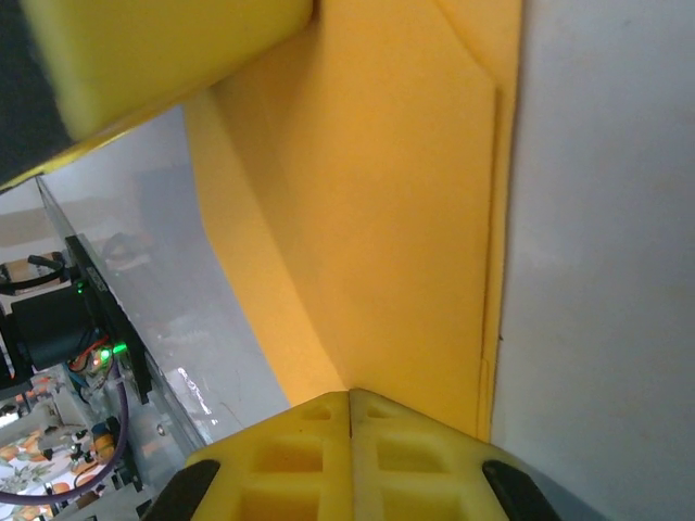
depth to the spot at (x=174, y=227)	16 cm
est. distance the spot at (x=174, y=227) to the spot at (x=88, y=279)	28 cm
farther from viewpoint the spot at (x=142, y=246) vs the spot at (x=668, y=472)	the spot at (x=142, y=246)
which farther the spot at (x=314, y=403) vs the spot at (x=103, y=169)	the spot at (x=103, y=169)
the spot at (x=363, y=122) distance from viewpoint	7 cm
the spot at (x=88, y=279) distance from lens	38 cm
